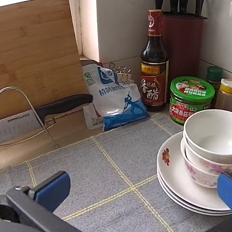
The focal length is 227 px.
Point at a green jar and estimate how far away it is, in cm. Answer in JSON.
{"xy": [192, 98], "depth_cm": 46.9}
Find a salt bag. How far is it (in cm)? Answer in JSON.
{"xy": [113, 101], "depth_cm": 49.2}
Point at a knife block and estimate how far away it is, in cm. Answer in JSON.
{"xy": [183, 43], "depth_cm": 52.2}
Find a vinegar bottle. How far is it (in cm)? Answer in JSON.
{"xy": [154, 68], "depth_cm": 49.8}
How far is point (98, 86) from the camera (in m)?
0.490
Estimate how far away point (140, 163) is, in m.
0.413
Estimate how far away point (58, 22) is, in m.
0.416
